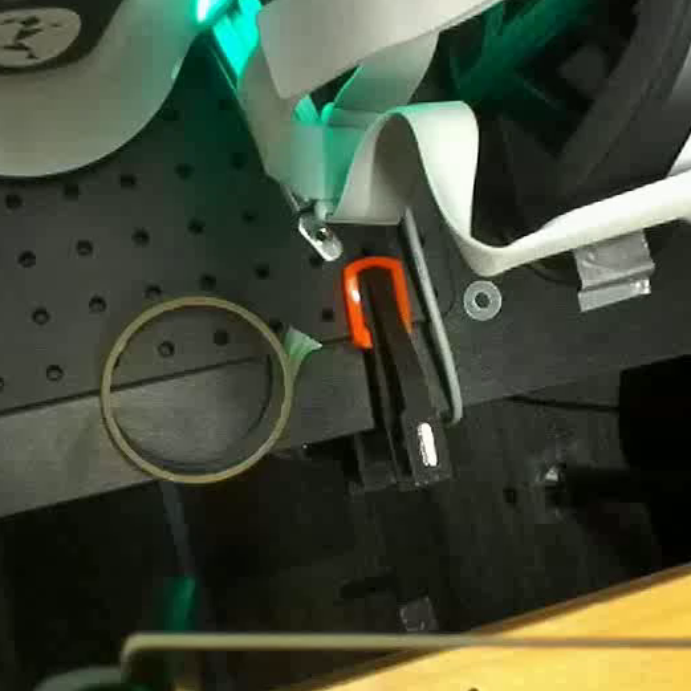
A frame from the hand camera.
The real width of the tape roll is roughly 8.7cm.
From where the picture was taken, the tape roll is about 44.1cm away.
